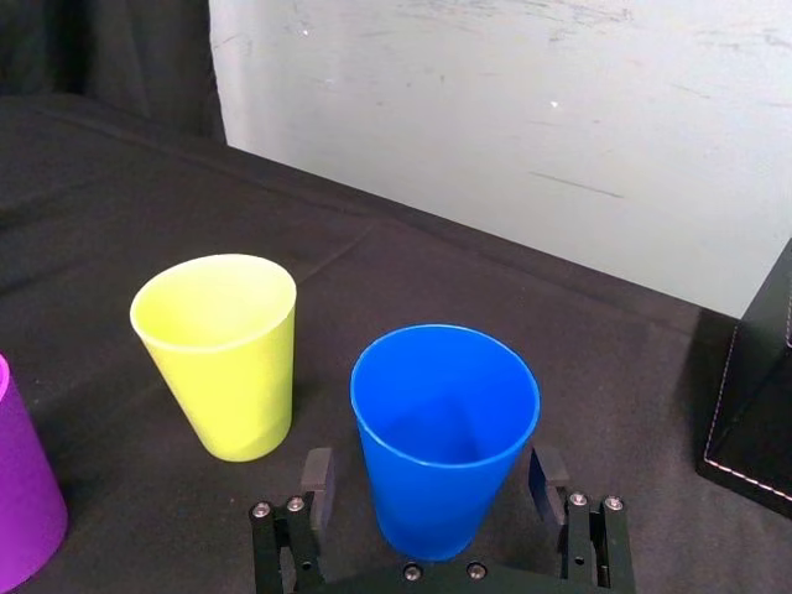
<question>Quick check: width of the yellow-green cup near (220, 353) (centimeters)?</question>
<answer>5.5</answer>
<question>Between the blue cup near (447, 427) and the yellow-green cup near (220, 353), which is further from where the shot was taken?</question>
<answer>blue cup</answer>
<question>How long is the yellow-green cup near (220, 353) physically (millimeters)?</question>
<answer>92</answer>
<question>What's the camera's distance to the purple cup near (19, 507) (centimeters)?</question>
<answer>16.9</answer>
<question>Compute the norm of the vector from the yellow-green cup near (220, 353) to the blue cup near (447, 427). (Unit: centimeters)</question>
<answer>9.9</answer>
